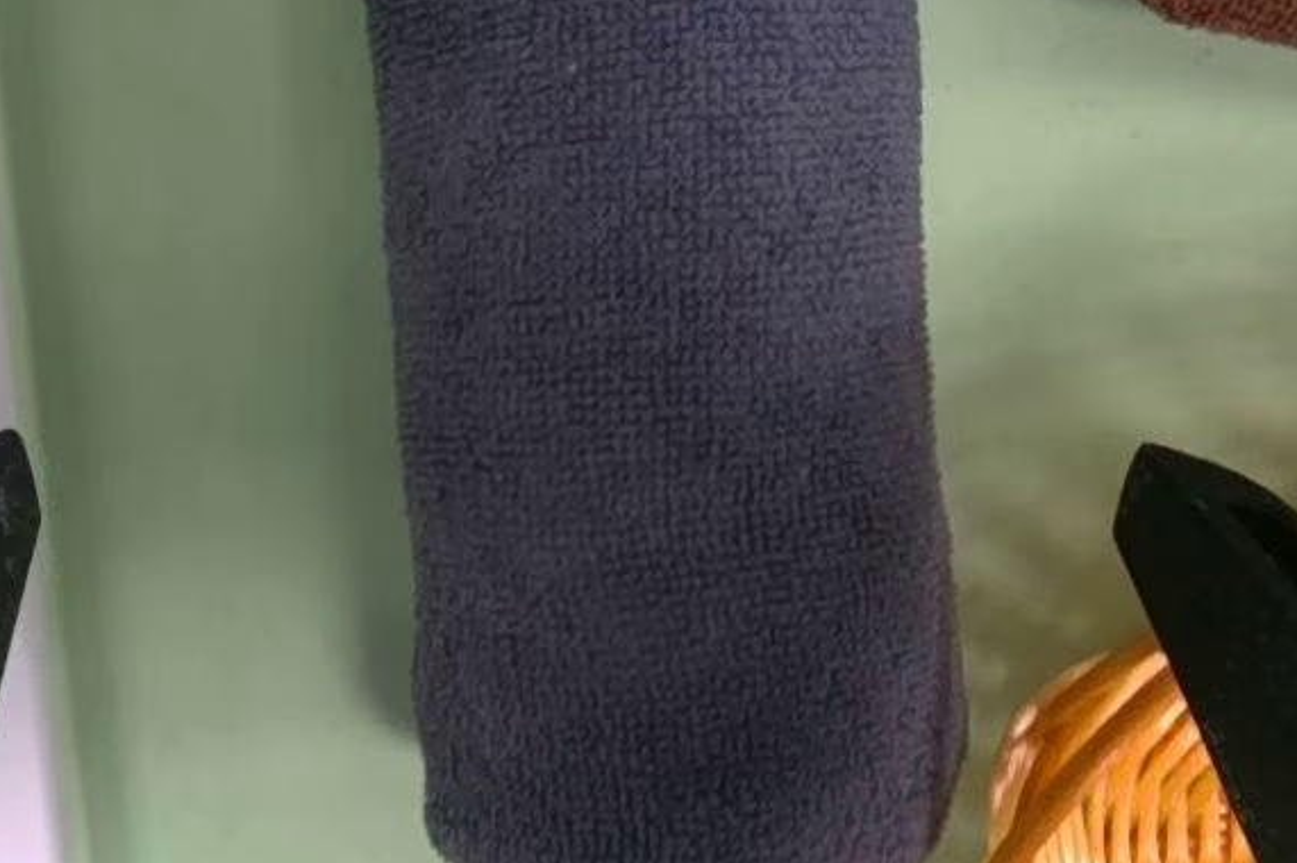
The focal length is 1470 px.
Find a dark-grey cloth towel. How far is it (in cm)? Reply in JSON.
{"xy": [639, 1], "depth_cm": 13.1}
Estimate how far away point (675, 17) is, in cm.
13.1
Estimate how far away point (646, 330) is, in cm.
13.7
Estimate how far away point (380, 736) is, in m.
0.196
